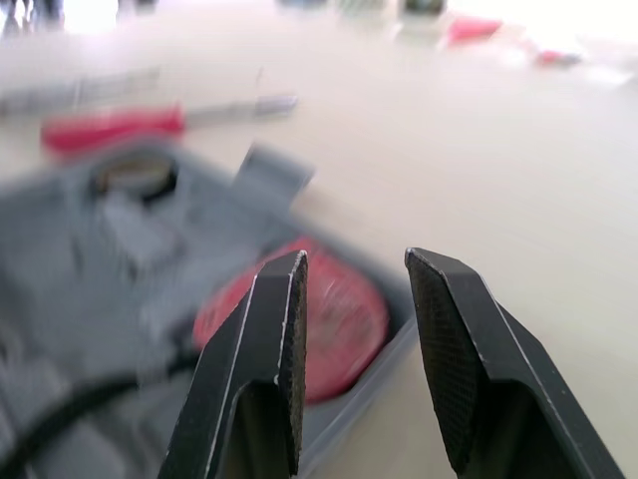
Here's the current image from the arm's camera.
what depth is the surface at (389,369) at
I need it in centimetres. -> 12 cm
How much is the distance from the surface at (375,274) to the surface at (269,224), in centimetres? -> 5 cm
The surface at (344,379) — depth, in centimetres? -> 11 cm
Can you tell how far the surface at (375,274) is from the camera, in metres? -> 0.14 m
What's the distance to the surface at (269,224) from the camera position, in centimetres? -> 17 cm
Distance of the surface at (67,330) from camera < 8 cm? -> No
